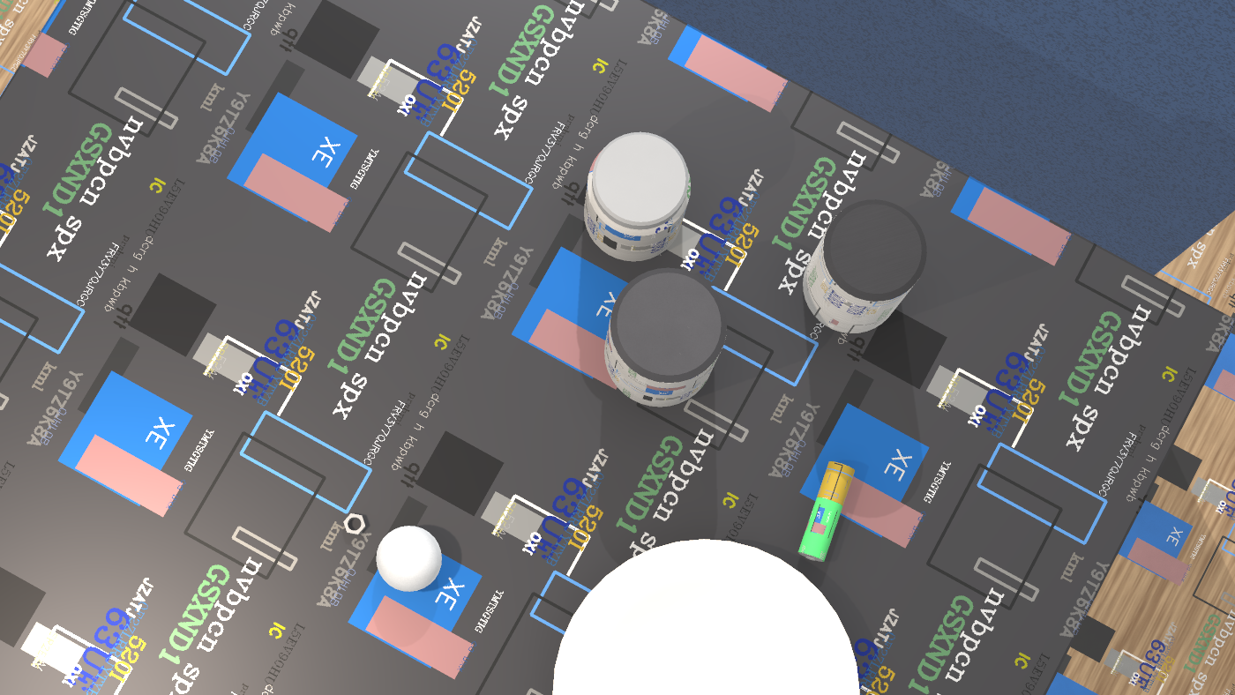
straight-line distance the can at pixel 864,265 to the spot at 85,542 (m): 0.54
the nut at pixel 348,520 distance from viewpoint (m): 1.66
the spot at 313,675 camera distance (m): 1.65
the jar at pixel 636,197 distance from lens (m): 1.61
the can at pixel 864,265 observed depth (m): 1.59
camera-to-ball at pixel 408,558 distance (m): 1.62
